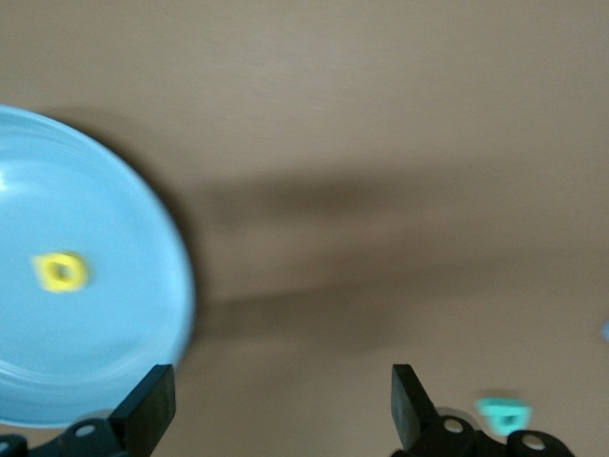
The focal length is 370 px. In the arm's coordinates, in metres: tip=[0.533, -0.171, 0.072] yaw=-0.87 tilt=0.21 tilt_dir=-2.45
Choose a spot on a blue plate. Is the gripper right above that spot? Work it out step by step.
Blue plate: at (98, 292)
Going straight down, the gripper lands at: (291, 292)
Gap right in the image ≈ -0.123 m
Gap up in the image ≈ 0.005 m
Image right, in the arm's axes = (cos(yaw), sin(yaw)) = (cos(-0.87), sin(-0.87)) = (0.645, -0.764)
Image up, in the arm's axes = (-sin(yaw), cos(yaw)) = (0.764, 0.645)
Move = gap right · image right + gap up · image up = -0.123 · (0.645, -0.764) + 0.005 · (0.764, 0.645) = (-0.076, 0.097) m
Goal = tip + move = (0.533, -0.171) + (-0.076, 0.097) = (0.457, -0.074) m
Length of the move = √((-0.076)² + 0.097²) = 0.123 m
Lined up (within 0.02 m)? 0.123 ≥ 0.02, so no
